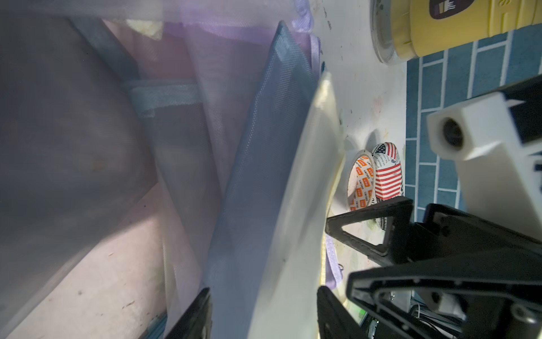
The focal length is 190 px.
Query: sideways move needed to align with the tape roll? Round it.
Result: Right by 13 centimetres
Query: Distance from the jaw tips to the tape roll along the approach axis? Round it.
Result: Roughly 18 centimetres
